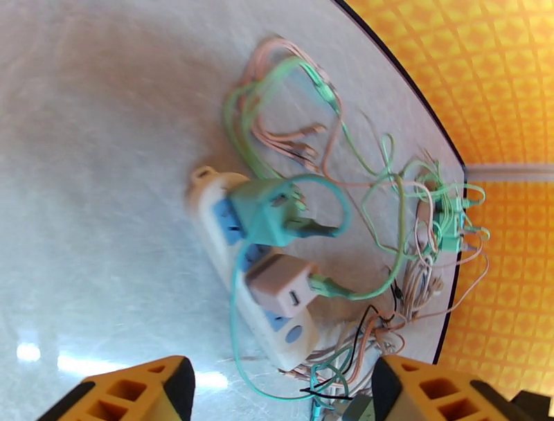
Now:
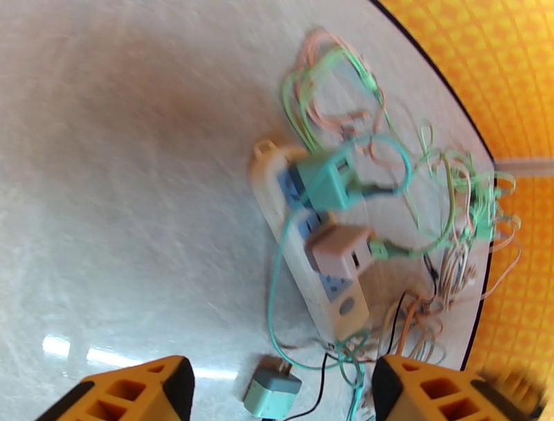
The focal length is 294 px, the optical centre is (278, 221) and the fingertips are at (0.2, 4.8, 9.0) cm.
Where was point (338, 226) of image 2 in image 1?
[283, 254]
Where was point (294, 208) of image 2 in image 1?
[231, 240]
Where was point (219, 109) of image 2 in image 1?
[156, 133]
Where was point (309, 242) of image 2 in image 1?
[249, 274]
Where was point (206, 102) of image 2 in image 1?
[142, 127]
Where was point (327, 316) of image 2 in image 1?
[273, 345]
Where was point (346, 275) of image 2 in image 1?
[285, 313]
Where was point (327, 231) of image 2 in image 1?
[269, 261]
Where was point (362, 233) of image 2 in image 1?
[302, 270]
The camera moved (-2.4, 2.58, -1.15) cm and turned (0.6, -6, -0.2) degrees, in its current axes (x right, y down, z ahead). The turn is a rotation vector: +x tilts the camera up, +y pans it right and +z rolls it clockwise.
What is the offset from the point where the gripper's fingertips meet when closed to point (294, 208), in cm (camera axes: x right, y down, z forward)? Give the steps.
In image 1: (231, 240)
Lens distortion: small
Corrected for the turn = (231, 240) rotated by (-0.6, 6, 0.2) degrees = (262, 243)
Shift in y = 243 - 208 = 35 px
Pixels from centre = 243 - 221 = 22 px
Depth = (focal length · move down - pixels from centre · move ahead) / shift = (294 · 2.58 - 22 · (-1.15)) / 35 = (758.52 - (-25.3)) / 35 = 783.82 / 35 = 22.4 cm
Right of the camera = (x - centre x) · depth / focal length = (294 - 278) · 22.4 / 294 = 1.2 cm
Down from the camera = (y - centre y) · depth / focal length = (208 - 221) · 22.4 / 294 = -1.0 cm
From the fingertips = (right, down, depth) - fingertips = (1.2, -1.0, 22.4) - (0.2, 4.8, 9.0) = (1.0, -5.8, 13.4) cm
Between the fingers? no
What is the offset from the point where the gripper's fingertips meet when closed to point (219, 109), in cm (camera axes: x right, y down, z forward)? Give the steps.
In image 1: (156, 133)
Lens distortion: small
Corrected for the turn = (156, 133) rotated by (-0.6, 6, 0.2) degrees = (191, 139)
Shift in y = 139 - 109 = 30 px
Pixels from centre = 139 - 221 = -82 px
Depth = (focal length · move down - pixels from centre · move ahead) / shift = (294 · 2.58 - (-82) · (-1.15)) / 30 = (758.52 - 94.3) / 30 = 664.22 / 30 = 22.1 cm
Right of the camera ≈ -4.8 cm
Down from the camera ≈ -9.1 cm
From the fingertips = (right, down, depth) - fingertips = (-4.8, -9.1, 22.1) - (0.2, 4.8, 9.0) = (-5.0, -13.9, 13.1) cm
Between the fingers? no
